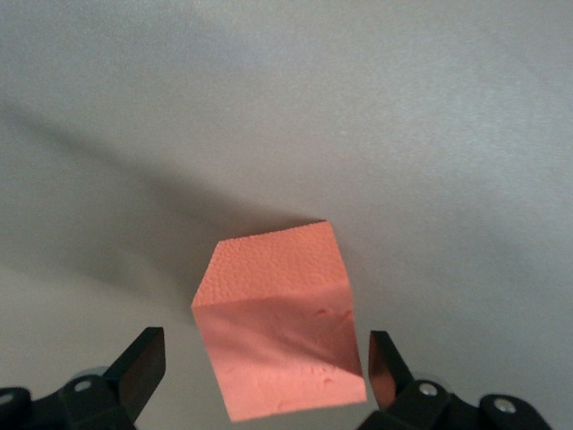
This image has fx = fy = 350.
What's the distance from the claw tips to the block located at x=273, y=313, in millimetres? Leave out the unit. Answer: 48
